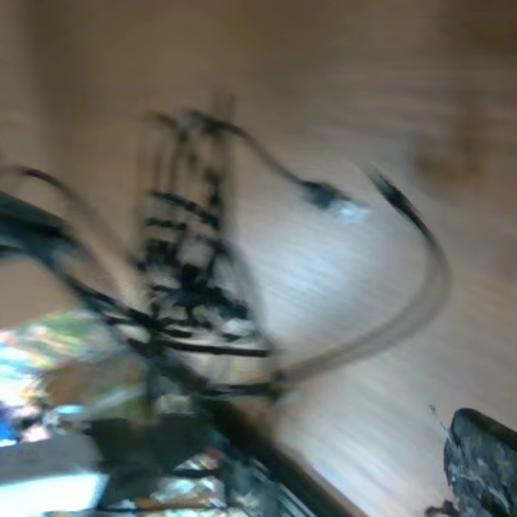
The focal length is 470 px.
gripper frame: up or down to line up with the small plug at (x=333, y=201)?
down
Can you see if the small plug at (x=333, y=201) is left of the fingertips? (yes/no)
No
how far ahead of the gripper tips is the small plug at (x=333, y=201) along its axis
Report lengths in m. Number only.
0.224
